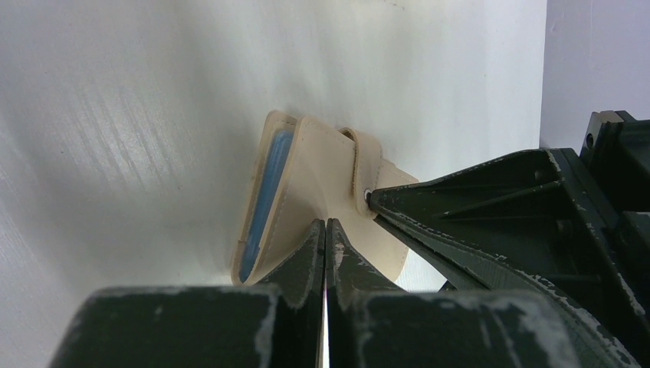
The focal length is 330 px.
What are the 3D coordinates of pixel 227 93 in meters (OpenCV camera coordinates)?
(-0.039, -0.035, 0.127)

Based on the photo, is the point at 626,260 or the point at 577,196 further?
the point at 577,196

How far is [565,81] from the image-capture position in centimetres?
50.7

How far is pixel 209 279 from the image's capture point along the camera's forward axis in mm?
133

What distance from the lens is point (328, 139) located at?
0.472ft

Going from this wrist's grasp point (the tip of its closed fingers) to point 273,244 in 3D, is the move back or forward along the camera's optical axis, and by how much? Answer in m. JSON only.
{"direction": "back", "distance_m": 0.020}

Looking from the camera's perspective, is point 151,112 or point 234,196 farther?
point 234,196

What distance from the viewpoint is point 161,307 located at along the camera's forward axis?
0.032 metres

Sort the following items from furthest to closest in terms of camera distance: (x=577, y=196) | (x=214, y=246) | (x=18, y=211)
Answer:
(x=214, y=246)
(x=577, y=196)
(x=18, y=211)

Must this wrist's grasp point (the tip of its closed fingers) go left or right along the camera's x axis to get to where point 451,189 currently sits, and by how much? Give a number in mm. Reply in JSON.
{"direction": "right", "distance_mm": 58}

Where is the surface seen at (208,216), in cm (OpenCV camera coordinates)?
(-4.7, 1.2, 12.8)

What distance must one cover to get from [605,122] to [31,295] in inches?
7.44

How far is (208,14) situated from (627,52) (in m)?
0.571

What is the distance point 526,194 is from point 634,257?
0.138ft

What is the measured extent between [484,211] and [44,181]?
0.148m

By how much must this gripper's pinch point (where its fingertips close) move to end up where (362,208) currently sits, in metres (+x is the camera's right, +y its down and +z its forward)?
(0.017, -0.007, 0.012)

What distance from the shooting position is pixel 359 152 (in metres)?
0.158

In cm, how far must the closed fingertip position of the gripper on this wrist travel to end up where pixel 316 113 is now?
5.5

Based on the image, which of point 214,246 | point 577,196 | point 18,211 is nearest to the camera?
point 18,211

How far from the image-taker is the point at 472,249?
0.380ft

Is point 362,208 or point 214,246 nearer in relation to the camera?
point 214,246

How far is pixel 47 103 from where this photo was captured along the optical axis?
0.295 feet

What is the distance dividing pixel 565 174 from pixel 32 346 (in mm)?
182

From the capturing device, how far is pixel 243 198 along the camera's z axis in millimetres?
139

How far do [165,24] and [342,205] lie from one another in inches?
3.88

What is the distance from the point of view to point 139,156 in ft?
0.354

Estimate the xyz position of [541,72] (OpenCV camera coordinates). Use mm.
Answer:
(285, -152, 442)
